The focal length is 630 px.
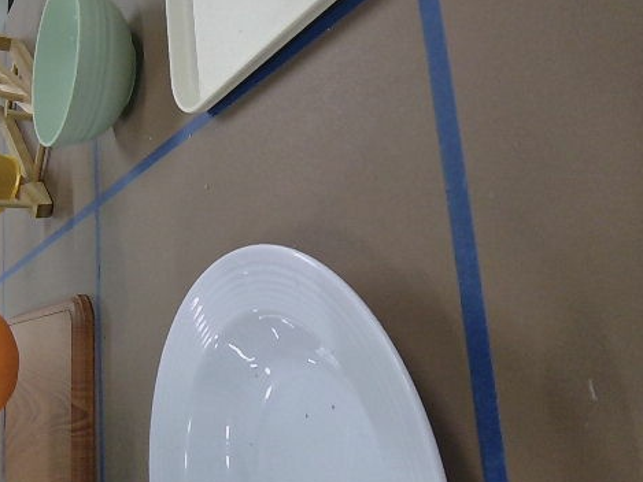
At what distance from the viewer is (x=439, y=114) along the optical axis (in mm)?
246

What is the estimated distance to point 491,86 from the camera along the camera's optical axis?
0.228 m

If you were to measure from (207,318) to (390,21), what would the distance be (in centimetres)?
16.6

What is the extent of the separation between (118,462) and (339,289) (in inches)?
13.63

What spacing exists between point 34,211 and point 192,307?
1.391 feet

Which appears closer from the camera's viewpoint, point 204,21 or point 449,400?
point 449,400

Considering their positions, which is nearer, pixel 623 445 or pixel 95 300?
pixel 623 445

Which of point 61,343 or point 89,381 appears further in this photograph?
point 61,343

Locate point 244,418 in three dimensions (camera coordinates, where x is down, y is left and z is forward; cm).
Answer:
(9.2, 4.0, 32.7)

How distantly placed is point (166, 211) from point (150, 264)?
4.6 cm

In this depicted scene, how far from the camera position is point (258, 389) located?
31.9 centimetres

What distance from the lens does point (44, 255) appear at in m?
0.693

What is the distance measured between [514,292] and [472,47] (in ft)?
0.298

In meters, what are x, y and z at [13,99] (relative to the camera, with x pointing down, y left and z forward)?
(-0.152, 0.329, 0.654)

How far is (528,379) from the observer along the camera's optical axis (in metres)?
0.211

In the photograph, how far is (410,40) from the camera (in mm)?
260

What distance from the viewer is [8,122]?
32.99 inches

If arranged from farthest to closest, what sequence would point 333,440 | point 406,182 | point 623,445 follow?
point 333,440 → point 406,182 → point 623,445

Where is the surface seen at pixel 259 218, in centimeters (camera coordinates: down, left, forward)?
(-1.2, 3.4, 34.5)

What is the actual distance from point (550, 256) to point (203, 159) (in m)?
0.250

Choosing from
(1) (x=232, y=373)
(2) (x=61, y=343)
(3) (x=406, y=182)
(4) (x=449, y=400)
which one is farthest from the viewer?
(2) (x=61, y=343)

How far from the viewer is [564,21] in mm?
207

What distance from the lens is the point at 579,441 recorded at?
19.7cm
